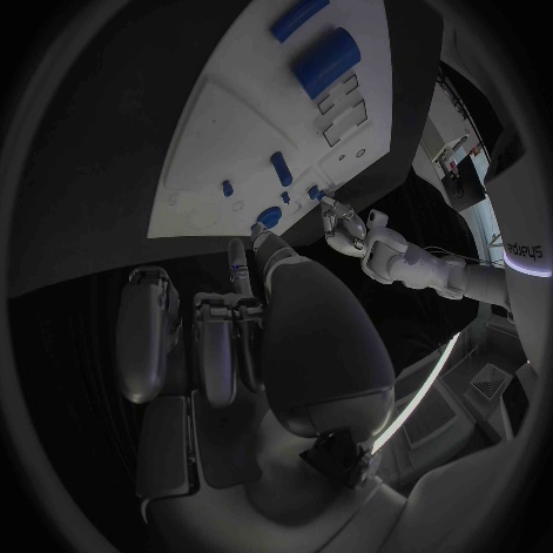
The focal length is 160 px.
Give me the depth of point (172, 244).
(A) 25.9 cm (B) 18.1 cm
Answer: A
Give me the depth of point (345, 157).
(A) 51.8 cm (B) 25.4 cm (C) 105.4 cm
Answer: B
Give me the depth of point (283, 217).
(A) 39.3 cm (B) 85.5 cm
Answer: A
